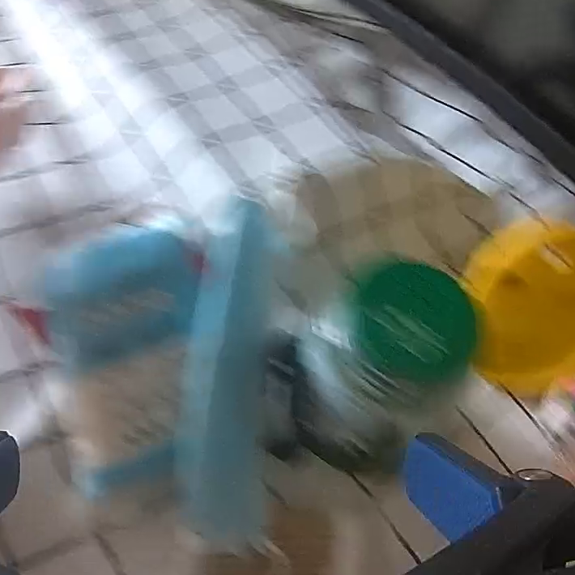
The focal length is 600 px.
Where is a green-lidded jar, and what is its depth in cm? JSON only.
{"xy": [387, 353], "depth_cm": 21.9}
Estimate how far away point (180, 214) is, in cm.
35.3
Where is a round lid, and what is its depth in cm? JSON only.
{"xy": [414, 320], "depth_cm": 23.0}
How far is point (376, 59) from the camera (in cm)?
48.3
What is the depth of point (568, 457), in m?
0.276
